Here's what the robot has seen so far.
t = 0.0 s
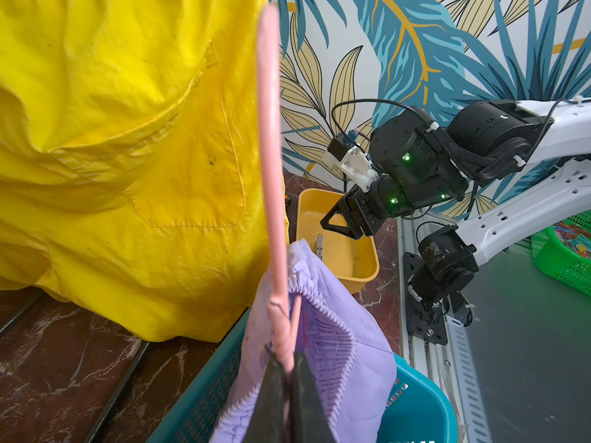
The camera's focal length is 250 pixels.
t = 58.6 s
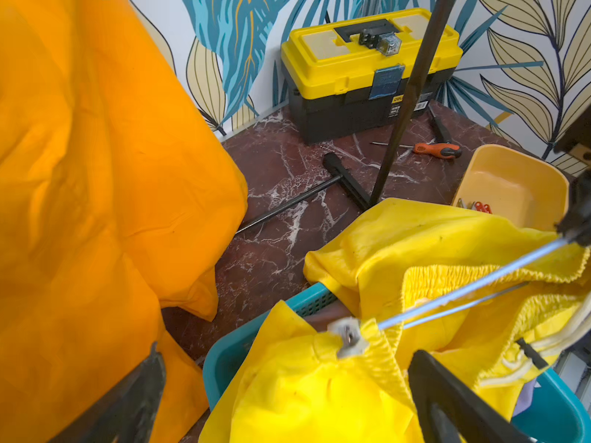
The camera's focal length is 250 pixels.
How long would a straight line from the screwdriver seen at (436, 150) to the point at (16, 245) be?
26.6in

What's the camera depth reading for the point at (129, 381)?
3.0in

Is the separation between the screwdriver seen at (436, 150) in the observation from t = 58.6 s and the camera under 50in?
yes

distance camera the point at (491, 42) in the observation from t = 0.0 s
20.3in

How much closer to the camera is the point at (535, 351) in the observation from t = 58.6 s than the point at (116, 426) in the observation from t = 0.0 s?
3.5in

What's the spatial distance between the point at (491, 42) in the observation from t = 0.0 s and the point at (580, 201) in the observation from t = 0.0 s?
13.6in

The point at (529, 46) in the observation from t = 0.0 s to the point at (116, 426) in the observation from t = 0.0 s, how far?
35.7in

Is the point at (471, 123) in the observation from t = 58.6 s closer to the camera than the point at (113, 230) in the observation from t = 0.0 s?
no

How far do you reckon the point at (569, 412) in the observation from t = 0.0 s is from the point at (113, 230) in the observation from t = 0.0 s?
29.1in

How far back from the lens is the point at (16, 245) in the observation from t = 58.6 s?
5.4in

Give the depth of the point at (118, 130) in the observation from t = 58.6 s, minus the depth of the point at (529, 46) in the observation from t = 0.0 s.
-10.3in

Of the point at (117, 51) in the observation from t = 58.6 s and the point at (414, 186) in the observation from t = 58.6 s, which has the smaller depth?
the point at (117, 51) in the observation from t = 58.6 s

